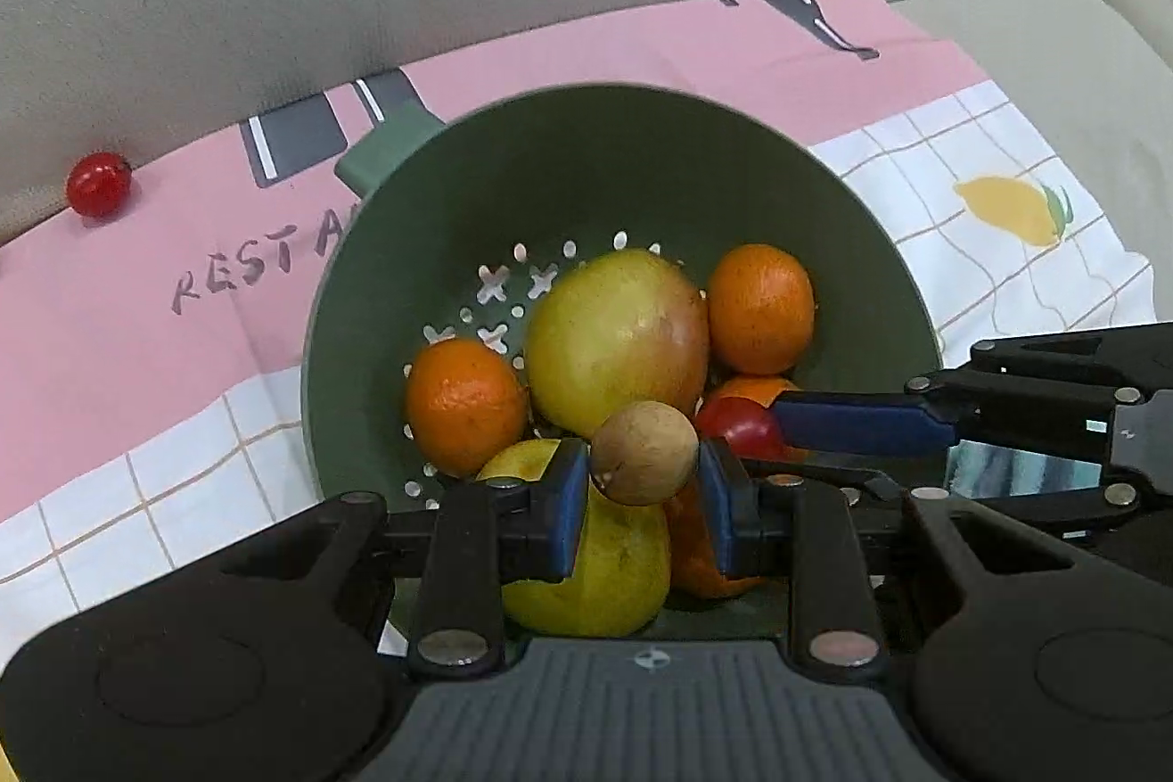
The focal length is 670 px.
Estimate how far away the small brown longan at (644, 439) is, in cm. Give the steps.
True span ≈ 2.3 cm
Opposite edges: (644, 401), (644, 506)
Span in the image = 506 - 401 = 105 px
Distance = focal length * true span / span in the image = 670 * 2.3 / 105 = 14.7 cm
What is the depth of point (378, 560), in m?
0.085
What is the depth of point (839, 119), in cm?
33.9
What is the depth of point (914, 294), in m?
0.218
